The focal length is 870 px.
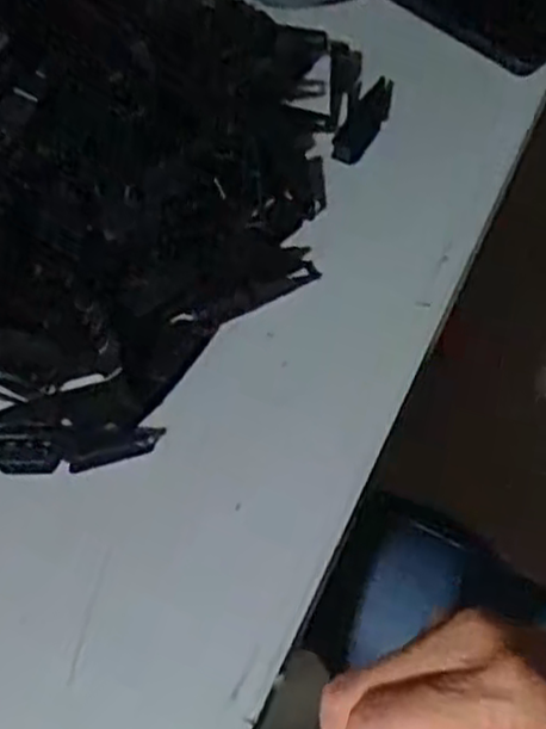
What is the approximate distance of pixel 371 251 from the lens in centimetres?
46.8

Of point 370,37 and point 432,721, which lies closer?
point 432,721

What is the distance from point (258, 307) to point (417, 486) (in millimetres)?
750

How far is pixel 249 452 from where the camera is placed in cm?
39.4

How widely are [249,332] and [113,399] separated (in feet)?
0.248

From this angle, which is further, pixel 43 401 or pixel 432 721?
pixel 43 401

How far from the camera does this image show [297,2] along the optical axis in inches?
22.44

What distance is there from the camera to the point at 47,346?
41.2cm

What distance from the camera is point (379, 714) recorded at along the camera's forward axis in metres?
0.244

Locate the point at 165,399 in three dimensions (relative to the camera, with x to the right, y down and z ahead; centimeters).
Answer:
(-4.9, 1.7, 41.3)

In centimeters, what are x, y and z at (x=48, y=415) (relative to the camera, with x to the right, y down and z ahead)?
(-10.0, 2.4, 40.7)

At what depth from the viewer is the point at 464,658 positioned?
252 mm

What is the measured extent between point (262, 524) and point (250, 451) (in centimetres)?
3.7

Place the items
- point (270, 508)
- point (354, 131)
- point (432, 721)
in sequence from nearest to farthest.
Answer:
point (432, 721) < point (270, 508) < point (354, 131)

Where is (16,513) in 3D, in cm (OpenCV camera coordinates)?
(-10.8, 6.4, 38.1)

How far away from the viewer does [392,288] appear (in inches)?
17.85

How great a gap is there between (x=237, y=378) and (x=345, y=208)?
124 millimetres

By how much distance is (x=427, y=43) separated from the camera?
1.815 ft

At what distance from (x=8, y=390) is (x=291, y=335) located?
0.133m

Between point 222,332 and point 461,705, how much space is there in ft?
0.792

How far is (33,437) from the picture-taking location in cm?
39.9

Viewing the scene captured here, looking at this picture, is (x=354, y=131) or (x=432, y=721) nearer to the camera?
(x=432, y=721)

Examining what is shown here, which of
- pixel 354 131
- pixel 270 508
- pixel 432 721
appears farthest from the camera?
pixel 354 131
